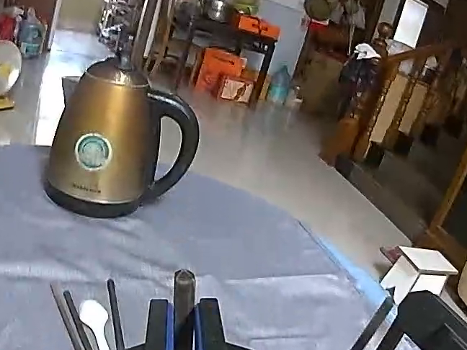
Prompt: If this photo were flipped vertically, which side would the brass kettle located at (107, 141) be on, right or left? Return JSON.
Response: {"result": "left"}

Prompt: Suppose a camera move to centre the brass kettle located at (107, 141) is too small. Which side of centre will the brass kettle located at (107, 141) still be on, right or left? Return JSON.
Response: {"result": "left"}

